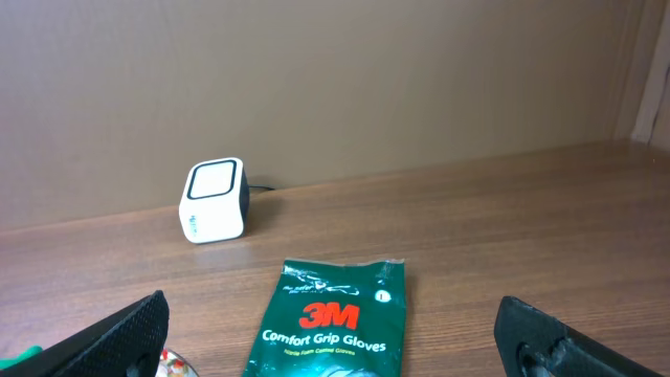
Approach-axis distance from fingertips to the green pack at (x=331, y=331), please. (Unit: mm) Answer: roughly 147 mm
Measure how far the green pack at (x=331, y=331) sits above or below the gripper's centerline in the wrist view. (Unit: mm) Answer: down: 168 mm
